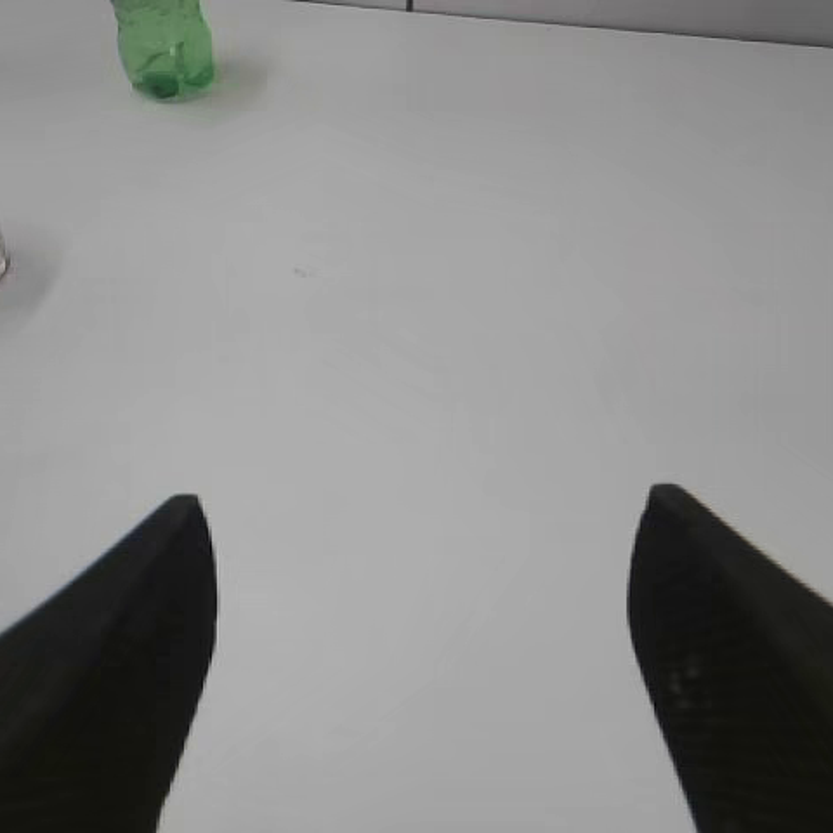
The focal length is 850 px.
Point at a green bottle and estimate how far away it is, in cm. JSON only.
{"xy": [165, 52], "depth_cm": 54.3}
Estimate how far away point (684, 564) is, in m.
0.102
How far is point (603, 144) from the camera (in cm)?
54.6
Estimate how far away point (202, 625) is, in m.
0.113
